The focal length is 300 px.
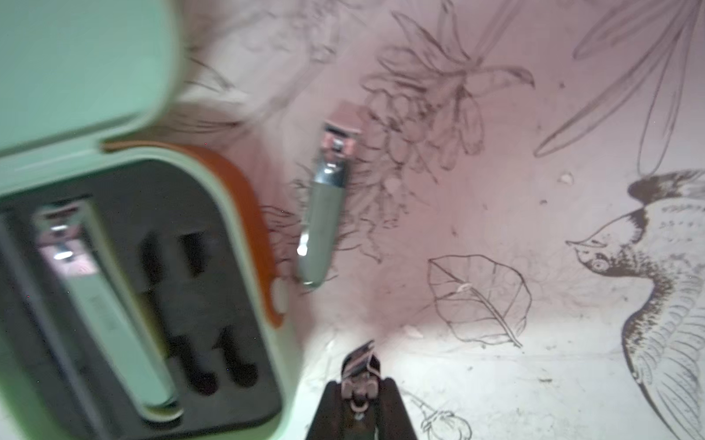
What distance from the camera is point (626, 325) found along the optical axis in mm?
111

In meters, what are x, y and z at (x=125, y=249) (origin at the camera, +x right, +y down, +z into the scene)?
(-0.076, 0.010, 0.101)

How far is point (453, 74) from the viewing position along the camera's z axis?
96 millimetres

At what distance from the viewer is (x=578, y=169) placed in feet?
0.33

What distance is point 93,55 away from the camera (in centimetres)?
9.9

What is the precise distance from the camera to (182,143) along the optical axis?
0.10 m

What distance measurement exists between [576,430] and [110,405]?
0.19 metres

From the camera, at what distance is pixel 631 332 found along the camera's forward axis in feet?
0.37

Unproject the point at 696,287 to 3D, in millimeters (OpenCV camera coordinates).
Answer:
(129, 24, 107)

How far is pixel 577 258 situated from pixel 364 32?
0.345ft

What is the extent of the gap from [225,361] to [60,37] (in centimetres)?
11.4

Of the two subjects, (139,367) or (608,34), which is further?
(139,367)

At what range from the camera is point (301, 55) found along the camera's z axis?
97 millimetres

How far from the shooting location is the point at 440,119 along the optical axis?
9.9 centimetres

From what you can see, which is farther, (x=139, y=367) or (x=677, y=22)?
(x=139, y=367)

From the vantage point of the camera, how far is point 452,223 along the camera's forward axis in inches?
4.18

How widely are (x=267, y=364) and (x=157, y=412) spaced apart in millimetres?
52

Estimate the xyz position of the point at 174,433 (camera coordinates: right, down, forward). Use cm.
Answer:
(-7.1, 8.0, 11.9)

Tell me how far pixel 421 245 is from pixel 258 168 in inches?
2.53

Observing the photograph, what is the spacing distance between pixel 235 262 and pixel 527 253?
0.340 ft
